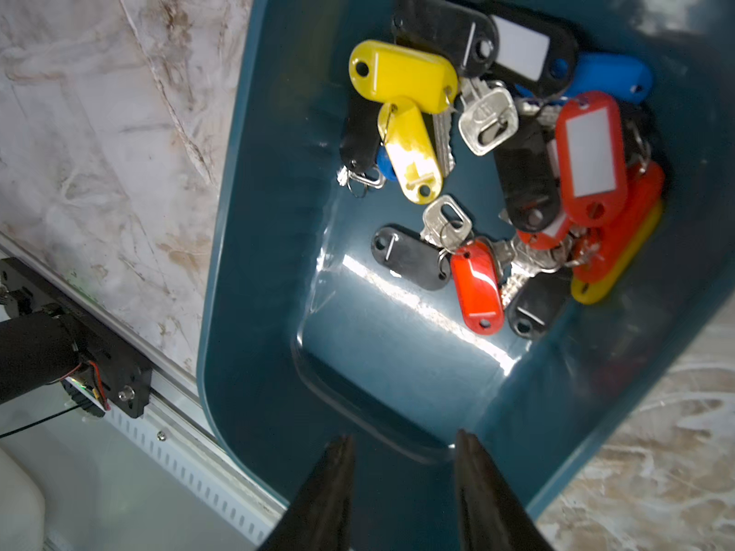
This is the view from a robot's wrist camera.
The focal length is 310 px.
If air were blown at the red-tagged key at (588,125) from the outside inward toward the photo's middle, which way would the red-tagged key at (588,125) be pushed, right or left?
Left.

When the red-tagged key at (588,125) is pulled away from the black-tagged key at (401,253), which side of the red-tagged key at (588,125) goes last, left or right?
Left.

